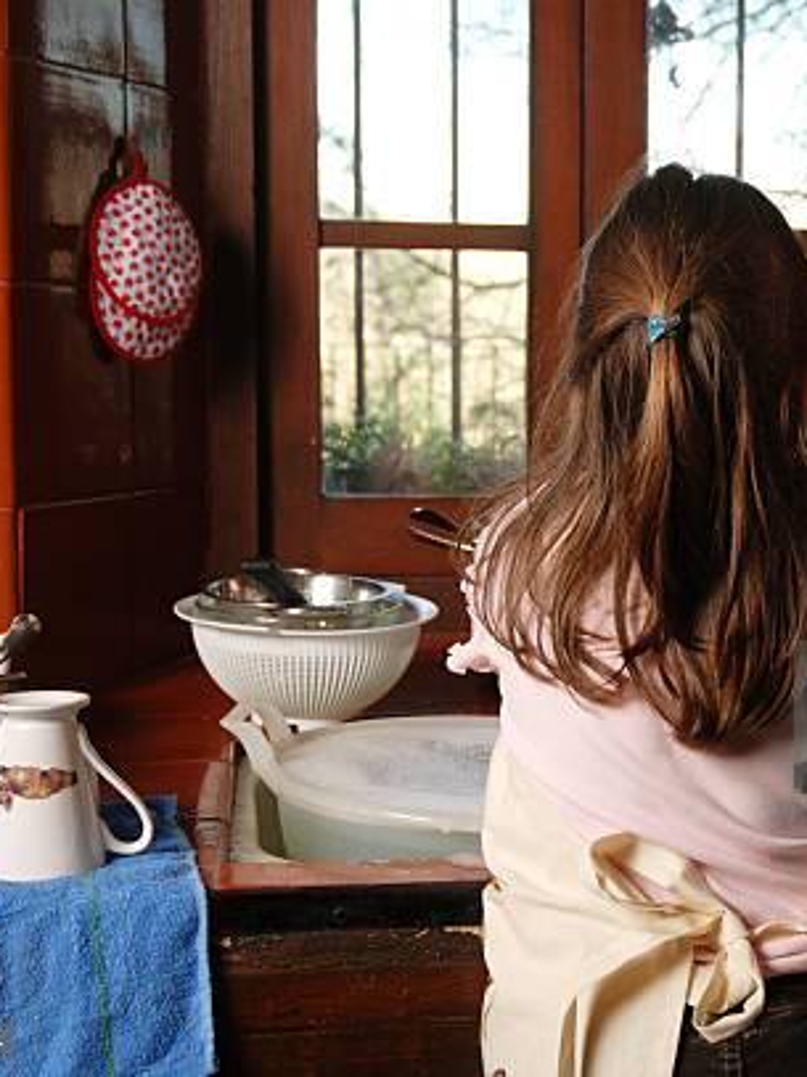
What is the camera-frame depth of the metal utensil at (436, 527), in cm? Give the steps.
Edges: (407, 520), (474, 543)
Physical size across the view ≈ 7.1 cm
Apparent size = √((474 - 407)² + (543 - 520)²) = 71 px
Focal length ≈ 1770 px
Distance = focal length × physical size / apparent size = 1770 × 7.1 / 71 = 177.0 cm
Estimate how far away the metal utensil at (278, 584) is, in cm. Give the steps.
Edges: (254, 559), (298, 608)
Physical size across the view ≈ 6.1 cm
Apparent size = √((298 - 254)² + (608 - 559)²) = 66 px
Distance = focal length × physical size / apparent size = 1770 × 6.1 / 66 = 163.6 cm
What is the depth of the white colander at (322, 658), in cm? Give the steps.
Edges: (175, 614), (438, 609)
Physical size across the view ≈ 22.9 cm
Apparent size = √((438 - 175)² + (614 - 609)²) = 263 px
Distance = focal length × physical size / apparent size = 1770 × 22.9 / 263 = 154.1 cm
